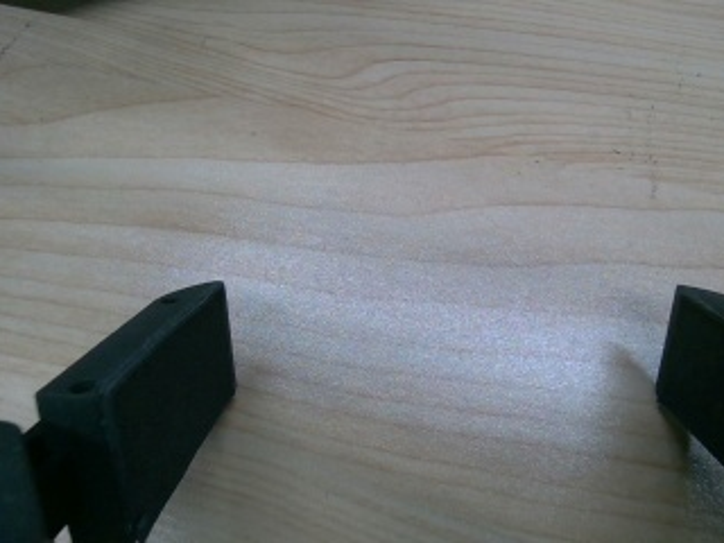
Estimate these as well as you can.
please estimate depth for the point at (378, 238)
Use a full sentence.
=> The camera sees the point at (378, 238) at a depth of 15.7 cm.
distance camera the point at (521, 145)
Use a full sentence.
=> The estimated depth of the point at (521, 145) from the camera is 17.2 cm.
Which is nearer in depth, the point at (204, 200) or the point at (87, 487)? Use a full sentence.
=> Between the point at (204, 200) and the point at (87, 487), the one closer to the camera is the point at (87, 487).
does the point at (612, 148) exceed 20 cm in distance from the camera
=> no
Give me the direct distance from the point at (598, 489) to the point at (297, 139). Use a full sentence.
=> The distance of the point at (598, 489) from the point at (297, 139) is about 14.5 cm.
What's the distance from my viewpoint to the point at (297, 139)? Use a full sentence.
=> From the viewpoint of this photo, the point at (297, 139) is 17.9 cm away.
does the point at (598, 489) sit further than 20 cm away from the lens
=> no
